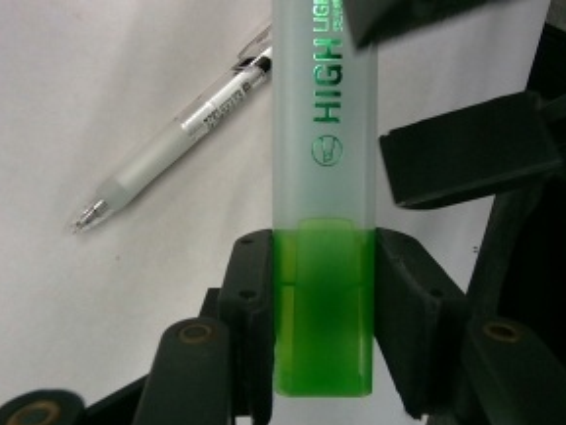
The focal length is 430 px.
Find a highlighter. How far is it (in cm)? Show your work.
Pixel: (324, 73)
Edges: (275, 197), (373, 197)
Span in pixels = 373 - 275 = 98 px
Physical span ≈ 2.0 cm
Distance = focal length * physical span / span in pixels = 430 * 2.0 / 98 = 8.8 cm
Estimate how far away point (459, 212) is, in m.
0.19
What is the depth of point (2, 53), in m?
0.15
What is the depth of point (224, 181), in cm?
16.9
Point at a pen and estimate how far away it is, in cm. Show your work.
Pixel: (153, 155)
Edges: (167, 124), (188, 147)
Span in pixels = sqrt((188 - 167)^2 + (147 - 124)^2) = 31 px
Physical span ≈ 1.1 cm
Distance = focal length * physical span / span in pixels = 430 * 1.1 / 31 = 15.3 cm
